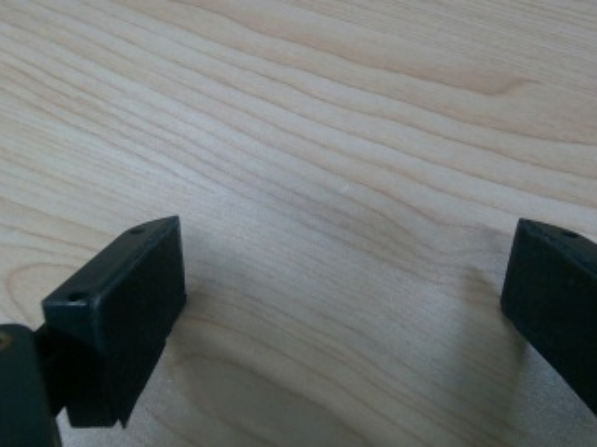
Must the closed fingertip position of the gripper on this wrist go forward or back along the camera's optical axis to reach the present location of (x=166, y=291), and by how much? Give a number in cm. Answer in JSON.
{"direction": "back", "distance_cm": 2.7}

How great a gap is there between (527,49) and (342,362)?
0.137 m

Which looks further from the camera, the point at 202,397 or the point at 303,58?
the point at 303,58

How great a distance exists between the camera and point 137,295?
0.074 m

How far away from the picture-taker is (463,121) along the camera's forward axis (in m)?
0.143

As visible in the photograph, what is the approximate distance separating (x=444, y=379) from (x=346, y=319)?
1.27 inches

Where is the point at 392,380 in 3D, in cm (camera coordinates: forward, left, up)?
(11.5, -2.7, -4.5)

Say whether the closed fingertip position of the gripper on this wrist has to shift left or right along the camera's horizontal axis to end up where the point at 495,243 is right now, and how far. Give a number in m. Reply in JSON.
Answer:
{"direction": "right", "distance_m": 0.053}

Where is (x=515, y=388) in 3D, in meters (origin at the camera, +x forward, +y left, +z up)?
(0.112, -0.061, -0.046)

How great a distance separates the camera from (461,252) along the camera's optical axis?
0.416 feet

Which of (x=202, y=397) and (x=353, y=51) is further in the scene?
(x=353, y=51)

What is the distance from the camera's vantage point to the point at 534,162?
0.449 feet

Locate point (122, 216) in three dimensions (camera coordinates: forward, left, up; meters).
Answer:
(0.134, 0.058, 0.002)

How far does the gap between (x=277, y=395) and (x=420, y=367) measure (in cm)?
4.2

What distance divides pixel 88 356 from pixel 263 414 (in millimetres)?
64

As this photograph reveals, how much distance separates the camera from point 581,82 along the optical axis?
14.8cm

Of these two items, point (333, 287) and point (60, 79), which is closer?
point (333, 287)

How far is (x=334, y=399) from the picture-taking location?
0.373 feet

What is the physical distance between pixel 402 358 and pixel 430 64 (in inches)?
4.18

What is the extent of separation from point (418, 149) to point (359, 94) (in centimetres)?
3.1

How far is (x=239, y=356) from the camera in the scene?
0.119 metres

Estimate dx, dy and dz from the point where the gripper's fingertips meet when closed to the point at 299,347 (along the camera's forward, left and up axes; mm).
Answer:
(6, 10, -28)

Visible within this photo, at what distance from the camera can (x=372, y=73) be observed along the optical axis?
15.1 centimetres

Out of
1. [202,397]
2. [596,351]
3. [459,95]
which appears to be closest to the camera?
[596,351]

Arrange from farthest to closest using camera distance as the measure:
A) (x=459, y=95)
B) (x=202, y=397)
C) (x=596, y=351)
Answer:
(x=459, y=95)
(x=202, y=397)
(x=596, y=351)

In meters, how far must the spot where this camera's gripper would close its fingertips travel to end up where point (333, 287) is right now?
0.016

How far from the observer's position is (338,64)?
0.154m
